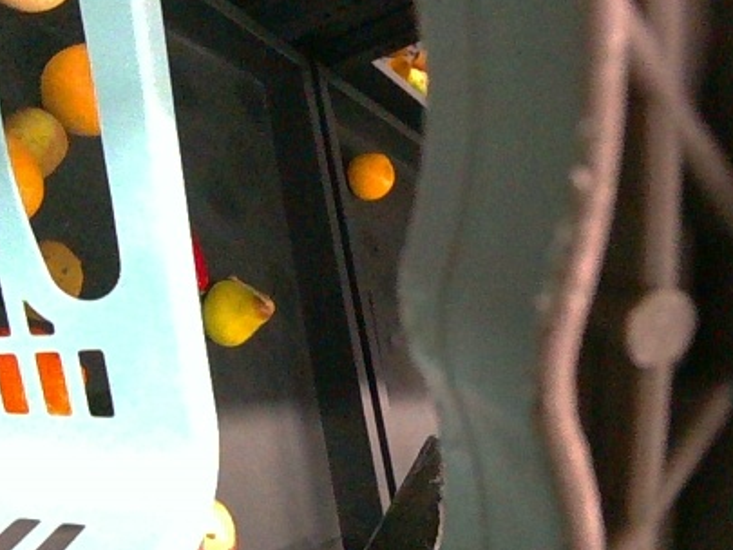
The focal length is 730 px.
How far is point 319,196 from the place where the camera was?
39.67 inches

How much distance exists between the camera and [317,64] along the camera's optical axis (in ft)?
3.607

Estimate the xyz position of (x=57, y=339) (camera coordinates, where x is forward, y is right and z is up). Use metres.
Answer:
(0.244, -0.103, -0.022)

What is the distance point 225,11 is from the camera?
0.892 m

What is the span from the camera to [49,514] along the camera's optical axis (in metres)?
0.241

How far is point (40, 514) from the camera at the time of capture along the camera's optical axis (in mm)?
242

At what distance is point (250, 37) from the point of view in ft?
3.115

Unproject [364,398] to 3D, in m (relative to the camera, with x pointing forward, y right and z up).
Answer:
(0.948, -0.001, -0.164)

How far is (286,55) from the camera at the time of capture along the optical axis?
1012mm

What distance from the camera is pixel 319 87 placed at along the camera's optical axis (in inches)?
42.96
